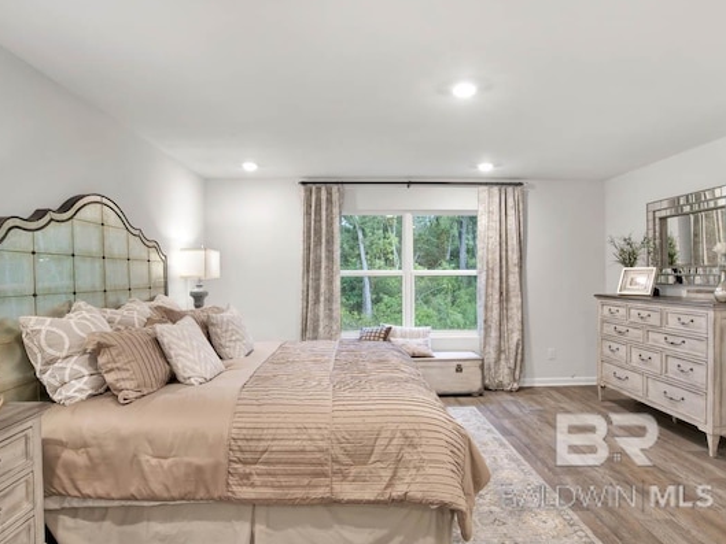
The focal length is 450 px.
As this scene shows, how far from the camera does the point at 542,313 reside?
527cm

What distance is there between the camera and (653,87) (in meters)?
2.63

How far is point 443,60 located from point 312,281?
3.11 meters

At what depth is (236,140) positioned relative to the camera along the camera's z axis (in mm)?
3611

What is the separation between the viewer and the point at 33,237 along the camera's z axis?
7.47ft

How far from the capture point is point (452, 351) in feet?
17.1

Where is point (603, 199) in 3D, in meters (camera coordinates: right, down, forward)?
(2.82, -0.85, 5.33)

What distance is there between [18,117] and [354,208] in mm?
3362

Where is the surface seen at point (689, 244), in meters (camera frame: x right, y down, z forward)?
(2.92, -0.24, 4.06)

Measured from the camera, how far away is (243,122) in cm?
319

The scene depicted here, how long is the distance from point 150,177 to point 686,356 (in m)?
4.43

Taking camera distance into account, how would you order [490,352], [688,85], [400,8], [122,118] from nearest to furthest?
[400,8] → [688,85] → [122,118] → [490,352]

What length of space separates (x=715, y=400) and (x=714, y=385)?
11 centimetres

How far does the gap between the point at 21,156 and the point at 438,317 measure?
168 inches

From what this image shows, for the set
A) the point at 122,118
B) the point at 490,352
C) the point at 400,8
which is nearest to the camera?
the point at 400,8

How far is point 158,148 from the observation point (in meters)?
3.81

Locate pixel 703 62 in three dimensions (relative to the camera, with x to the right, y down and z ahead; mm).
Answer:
(1739, -1073, 2338)

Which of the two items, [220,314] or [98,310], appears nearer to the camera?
[98,310]

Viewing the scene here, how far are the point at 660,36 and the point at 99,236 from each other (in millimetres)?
3251

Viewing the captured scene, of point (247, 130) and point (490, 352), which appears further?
point (490, 352)

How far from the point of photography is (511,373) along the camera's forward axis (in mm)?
5092

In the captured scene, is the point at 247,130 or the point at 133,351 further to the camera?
the point at 247,130

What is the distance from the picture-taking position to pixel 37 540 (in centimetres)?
169
